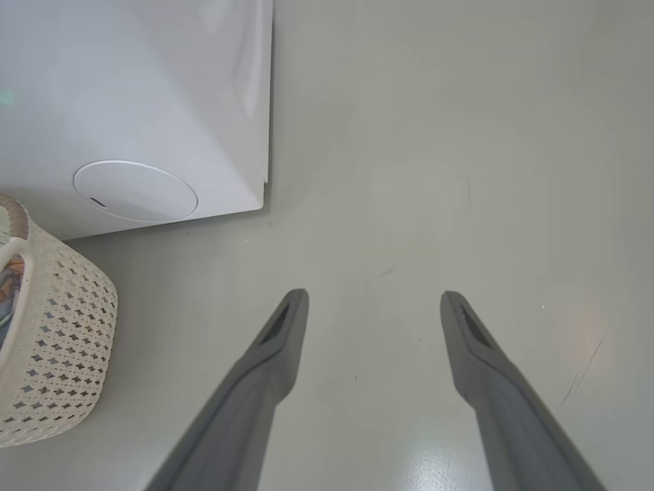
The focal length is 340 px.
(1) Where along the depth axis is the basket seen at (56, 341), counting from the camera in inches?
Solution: 11.8
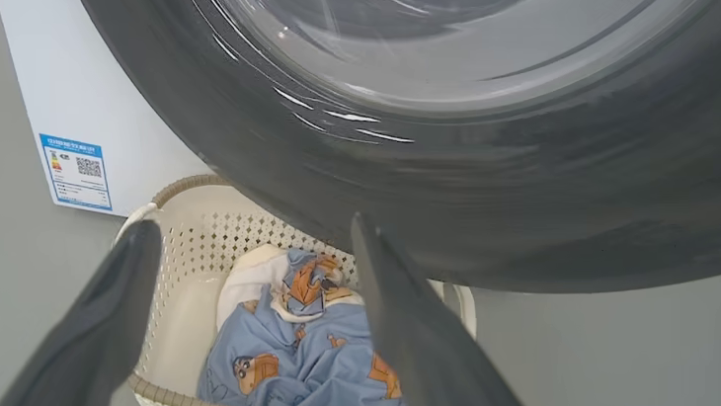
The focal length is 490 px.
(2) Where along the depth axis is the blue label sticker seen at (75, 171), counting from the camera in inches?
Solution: 18.6
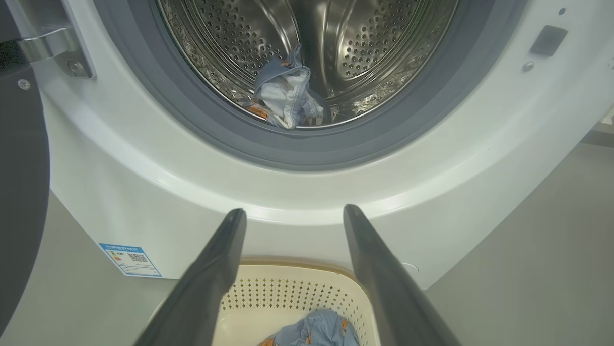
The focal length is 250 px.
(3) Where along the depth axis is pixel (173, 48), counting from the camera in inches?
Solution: 9.3
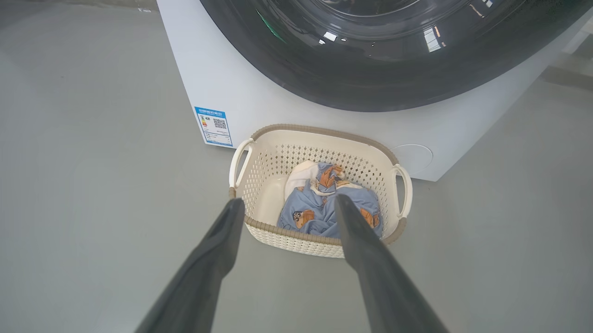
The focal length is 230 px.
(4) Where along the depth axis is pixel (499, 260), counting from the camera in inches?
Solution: 17.9
